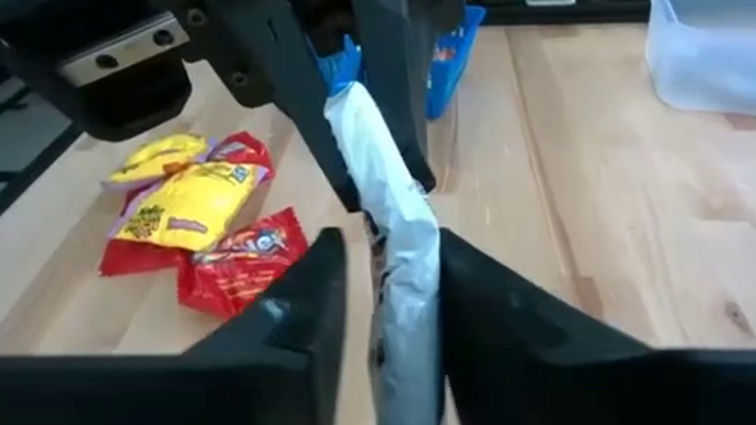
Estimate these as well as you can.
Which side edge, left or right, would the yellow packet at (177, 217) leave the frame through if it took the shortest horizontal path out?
Left

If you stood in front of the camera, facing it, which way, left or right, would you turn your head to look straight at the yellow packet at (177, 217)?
Right

